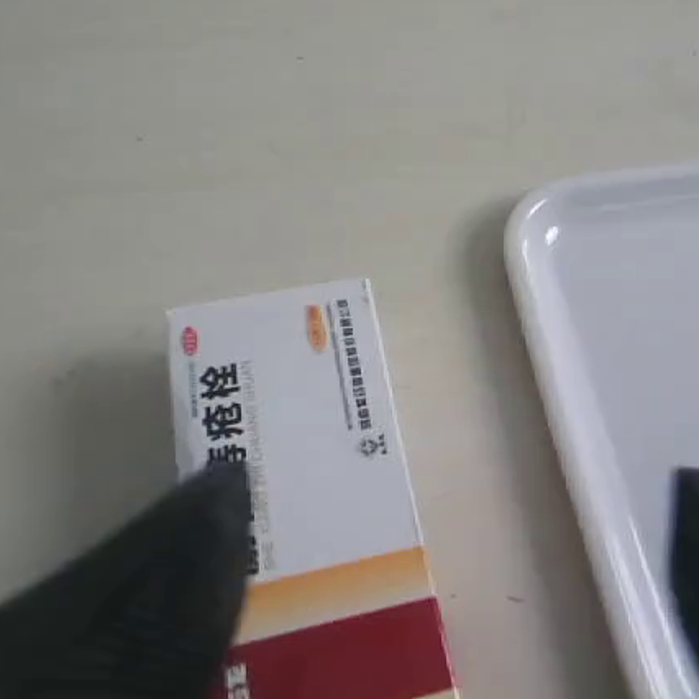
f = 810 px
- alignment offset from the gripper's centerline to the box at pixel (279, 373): Left: 2.1 inches and down: 0.9 inches
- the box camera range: 8.8 inches
